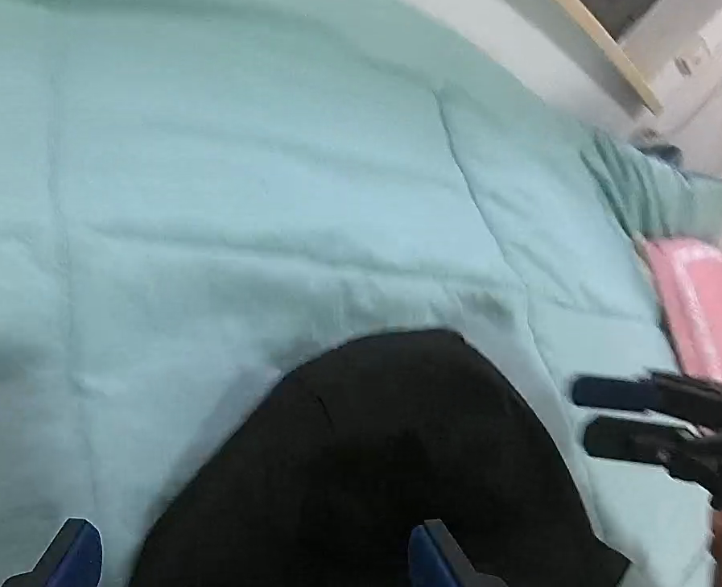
Find the black garment and give the pixel.
<351, 568>
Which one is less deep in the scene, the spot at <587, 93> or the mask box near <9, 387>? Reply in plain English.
I'd need a view that shows the mask box, and this one doesn't.
What's the straight distance from the pale green quilt near <29, 205> over to the spot at <158, 30>? Report lengths in cm. Reply in plain English.
A string stretched from the pale green quilt near <29, 205> to the spot at <158, 30> would measure 17.1 cm.
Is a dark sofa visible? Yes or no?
no
